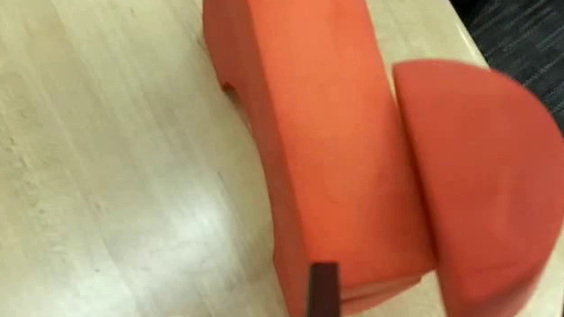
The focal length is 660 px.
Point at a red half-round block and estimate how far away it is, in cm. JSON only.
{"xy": [497, 176], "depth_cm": 18.4}
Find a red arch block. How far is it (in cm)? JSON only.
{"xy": [320, 87], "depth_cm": 19.7}
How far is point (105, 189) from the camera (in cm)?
29.5
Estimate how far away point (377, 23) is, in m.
0.338
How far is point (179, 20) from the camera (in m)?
0.320
